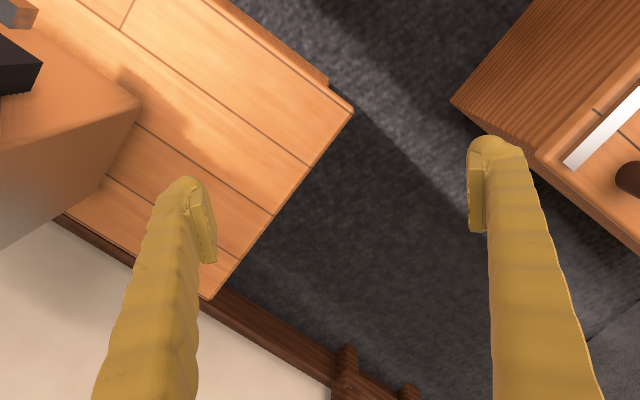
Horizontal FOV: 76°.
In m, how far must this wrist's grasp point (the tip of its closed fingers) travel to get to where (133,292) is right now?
0.129

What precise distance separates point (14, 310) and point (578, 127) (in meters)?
1.591

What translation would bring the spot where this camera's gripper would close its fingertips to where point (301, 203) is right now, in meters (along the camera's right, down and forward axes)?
(-0.089, 0.021, 1.549)

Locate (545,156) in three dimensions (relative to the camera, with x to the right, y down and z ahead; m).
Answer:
(0.418, -0.081, 0.764)

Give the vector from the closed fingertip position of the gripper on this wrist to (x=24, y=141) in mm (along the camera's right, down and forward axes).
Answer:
(-379, -68, 282)

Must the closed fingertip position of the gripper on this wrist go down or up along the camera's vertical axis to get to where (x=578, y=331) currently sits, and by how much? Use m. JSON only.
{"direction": "down", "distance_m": 0.033}

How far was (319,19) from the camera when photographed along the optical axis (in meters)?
1.518

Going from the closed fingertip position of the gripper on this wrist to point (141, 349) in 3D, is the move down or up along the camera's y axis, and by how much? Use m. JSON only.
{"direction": "down", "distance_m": 0.043}

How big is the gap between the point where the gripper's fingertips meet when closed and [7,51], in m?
0.566

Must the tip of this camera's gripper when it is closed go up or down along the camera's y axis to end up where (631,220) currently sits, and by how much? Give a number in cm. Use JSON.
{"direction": "down", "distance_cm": 4.5}

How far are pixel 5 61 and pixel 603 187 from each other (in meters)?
0.981

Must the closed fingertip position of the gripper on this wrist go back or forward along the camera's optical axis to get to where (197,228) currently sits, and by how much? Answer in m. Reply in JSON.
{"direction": "back", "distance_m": 0.034}

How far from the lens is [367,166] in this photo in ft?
5.612

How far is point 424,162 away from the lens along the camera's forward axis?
5.558ft

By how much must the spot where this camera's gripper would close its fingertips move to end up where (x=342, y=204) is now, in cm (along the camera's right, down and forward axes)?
(8.8, 2.5, 154.3)

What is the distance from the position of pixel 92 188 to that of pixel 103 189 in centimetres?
3.7

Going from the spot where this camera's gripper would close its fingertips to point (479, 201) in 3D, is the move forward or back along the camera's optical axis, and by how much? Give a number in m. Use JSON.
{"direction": "back", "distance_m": 0.044}

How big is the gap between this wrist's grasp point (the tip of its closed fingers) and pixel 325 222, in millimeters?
1580

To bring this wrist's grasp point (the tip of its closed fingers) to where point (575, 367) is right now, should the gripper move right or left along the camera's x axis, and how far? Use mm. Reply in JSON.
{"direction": "right", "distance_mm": 40}

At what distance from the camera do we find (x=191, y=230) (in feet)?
0.636
